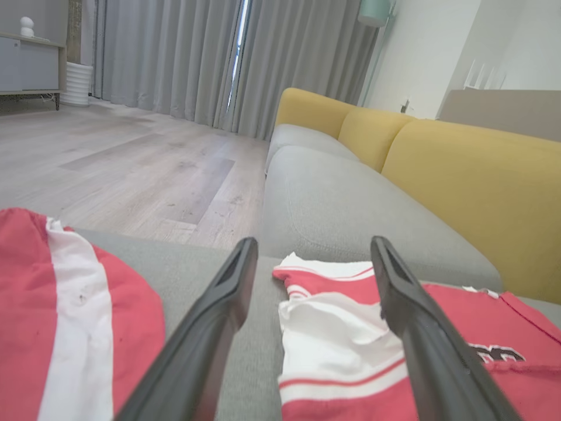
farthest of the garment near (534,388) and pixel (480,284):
Pixel (480,284)
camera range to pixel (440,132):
1155 mm
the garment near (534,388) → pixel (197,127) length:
3373 mm
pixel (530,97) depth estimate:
1055 mm
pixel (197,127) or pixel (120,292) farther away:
Pixel (197,127)
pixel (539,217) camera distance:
617 mm
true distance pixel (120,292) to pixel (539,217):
846 mm
